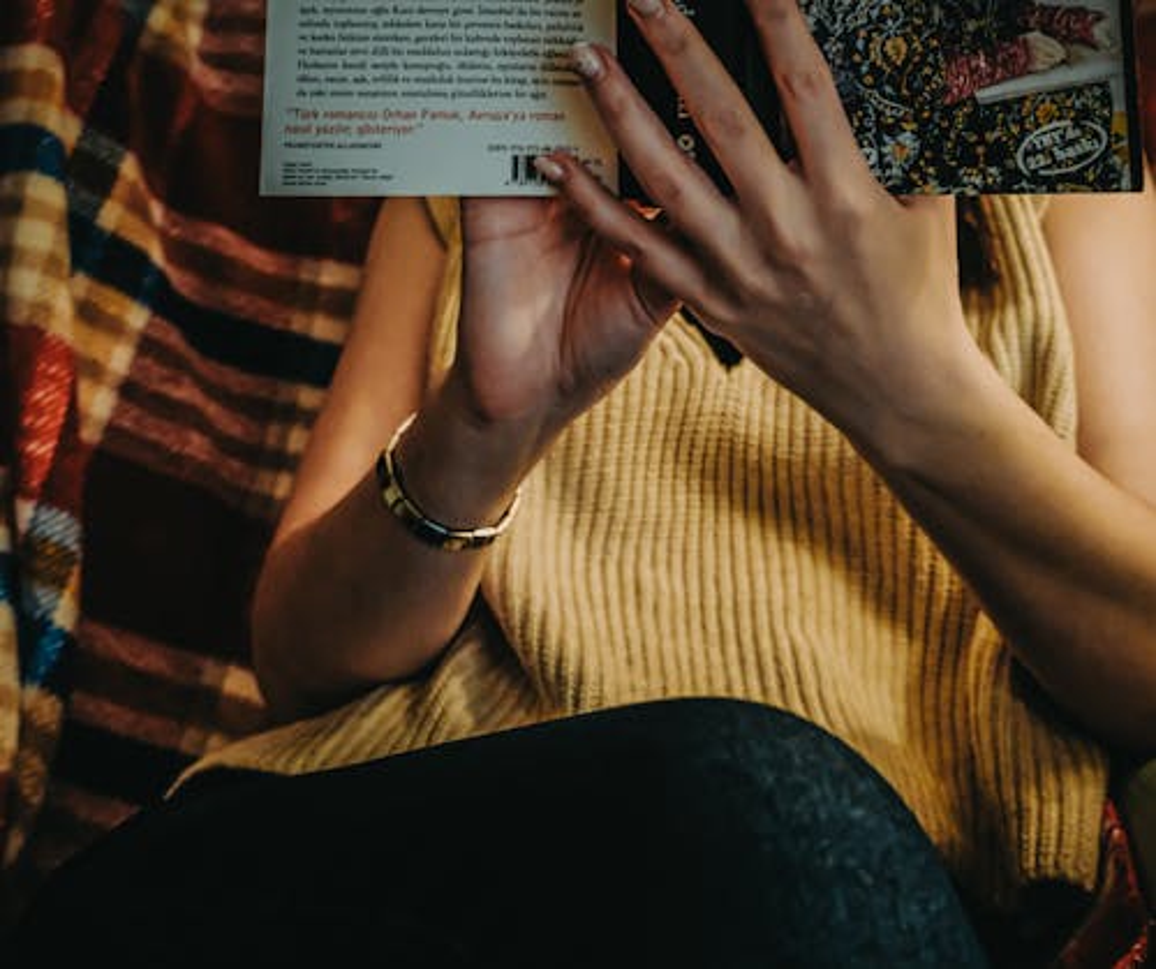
* **the beaded bracelet measured width:** 52 mm.
